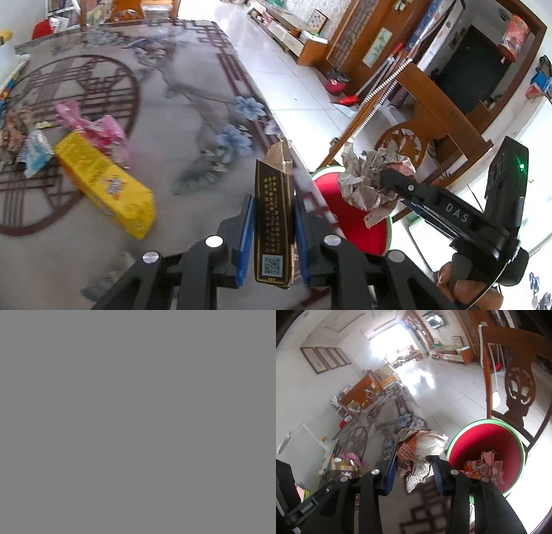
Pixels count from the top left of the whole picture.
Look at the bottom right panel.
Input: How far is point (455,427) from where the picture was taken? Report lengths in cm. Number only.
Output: 114.7
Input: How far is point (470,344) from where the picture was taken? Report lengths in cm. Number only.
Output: 155.4
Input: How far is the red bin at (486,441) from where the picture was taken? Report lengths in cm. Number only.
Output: 32.3
